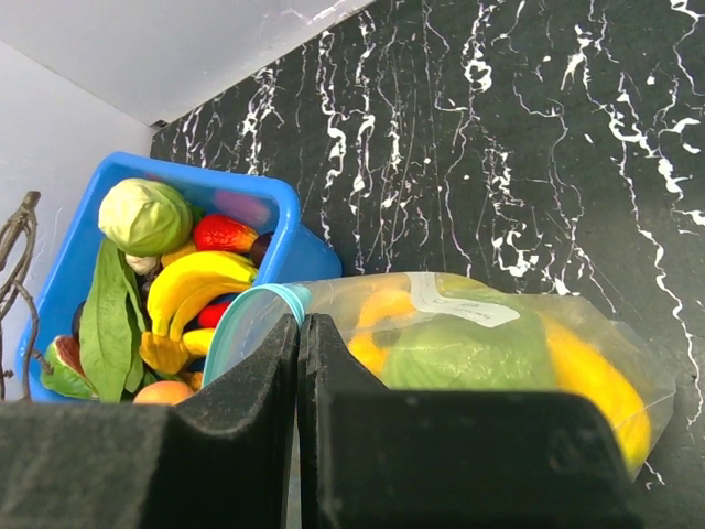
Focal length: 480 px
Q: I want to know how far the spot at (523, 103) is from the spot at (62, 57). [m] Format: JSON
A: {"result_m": 0.663}
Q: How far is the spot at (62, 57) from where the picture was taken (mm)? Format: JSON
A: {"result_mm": 692}
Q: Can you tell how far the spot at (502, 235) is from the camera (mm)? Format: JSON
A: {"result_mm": 408}
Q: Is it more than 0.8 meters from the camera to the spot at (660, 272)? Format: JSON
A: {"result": false}
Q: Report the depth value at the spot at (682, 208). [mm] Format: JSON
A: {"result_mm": 341}
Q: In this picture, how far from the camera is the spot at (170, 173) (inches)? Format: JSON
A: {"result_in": 19.6}
